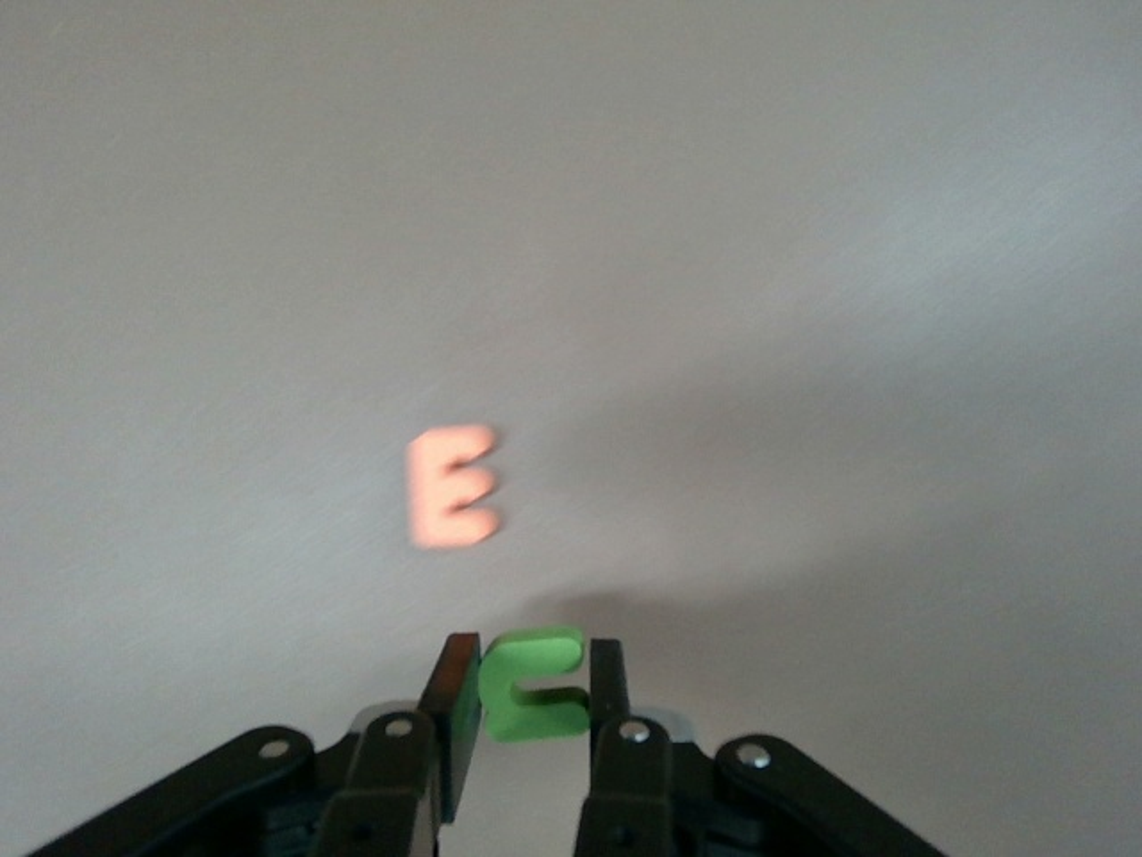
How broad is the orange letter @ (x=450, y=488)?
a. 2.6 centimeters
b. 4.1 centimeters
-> a
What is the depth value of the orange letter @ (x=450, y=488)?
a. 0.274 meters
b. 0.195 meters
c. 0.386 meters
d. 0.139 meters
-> b
